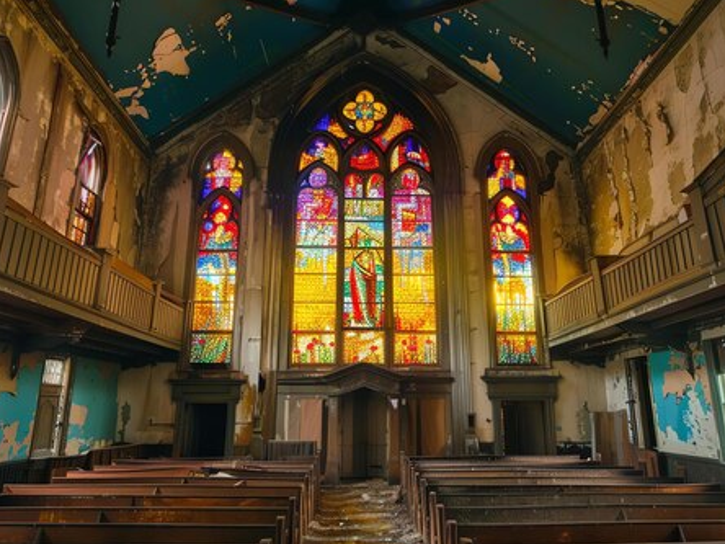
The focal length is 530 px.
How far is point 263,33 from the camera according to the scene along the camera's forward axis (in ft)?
40.9

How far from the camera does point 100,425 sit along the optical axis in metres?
10.9

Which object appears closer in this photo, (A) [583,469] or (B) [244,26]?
(A) [583,469]

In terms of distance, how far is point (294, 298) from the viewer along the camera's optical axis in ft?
42.2

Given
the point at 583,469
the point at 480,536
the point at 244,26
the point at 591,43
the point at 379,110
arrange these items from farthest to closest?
1. the point at 379,110
2. the point at 244,26
3. the point at 591,43
4. the point at 583,469
5. the point at 480,536

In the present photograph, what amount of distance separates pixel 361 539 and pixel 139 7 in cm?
975

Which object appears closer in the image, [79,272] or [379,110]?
[79,272]

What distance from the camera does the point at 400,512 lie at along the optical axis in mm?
8421

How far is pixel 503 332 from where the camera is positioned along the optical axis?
12.6 m

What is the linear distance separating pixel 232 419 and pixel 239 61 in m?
8.46

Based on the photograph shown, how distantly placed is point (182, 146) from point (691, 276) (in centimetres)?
1184

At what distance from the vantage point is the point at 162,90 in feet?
39.5

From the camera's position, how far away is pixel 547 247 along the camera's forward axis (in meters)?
13.1

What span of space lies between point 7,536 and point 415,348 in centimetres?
957

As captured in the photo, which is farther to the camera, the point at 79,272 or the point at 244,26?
the point at 244,26

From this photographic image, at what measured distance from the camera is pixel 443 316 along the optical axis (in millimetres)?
12737

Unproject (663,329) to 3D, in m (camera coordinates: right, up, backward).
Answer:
(4.96, -0.94, -8.66)

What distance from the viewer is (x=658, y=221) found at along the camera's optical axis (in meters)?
9.83

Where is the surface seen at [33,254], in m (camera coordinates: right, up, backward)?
(-4.07, 0.22, -6.60)

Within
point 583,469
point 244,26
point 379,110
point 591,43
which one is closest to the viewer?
point 583,469

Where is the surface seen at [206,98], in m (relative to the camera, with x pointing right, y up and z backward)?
(-3.90, 4.34, -13.32)

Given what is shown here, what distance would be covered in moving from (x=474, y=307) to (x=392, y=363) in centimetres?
236

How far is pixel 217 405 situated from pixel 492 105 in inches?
415
